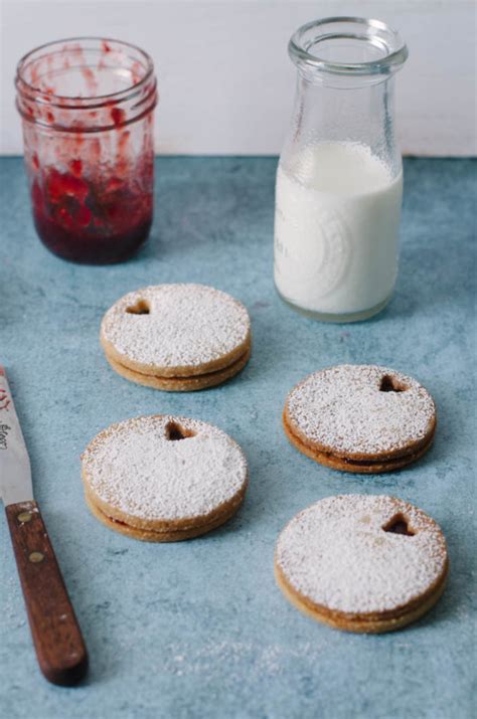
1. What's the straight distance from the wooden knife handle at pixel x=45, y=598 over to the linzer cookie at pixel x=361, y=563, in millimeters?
~127 mm
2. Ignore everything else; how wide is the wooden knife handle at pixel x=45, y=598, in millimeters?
About 16 mm.
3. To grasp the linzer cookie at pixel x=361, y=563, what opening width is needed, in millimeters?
Maybe 70 mm.
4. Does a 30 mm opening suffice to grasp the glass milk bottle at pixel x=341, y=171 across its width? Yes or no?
No.
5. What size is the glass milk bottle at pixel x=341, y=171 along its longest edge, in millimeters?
It measures roughly 145 mm.
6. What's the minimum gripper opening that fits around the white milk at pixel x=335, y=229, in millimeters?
Around 59 mm across.
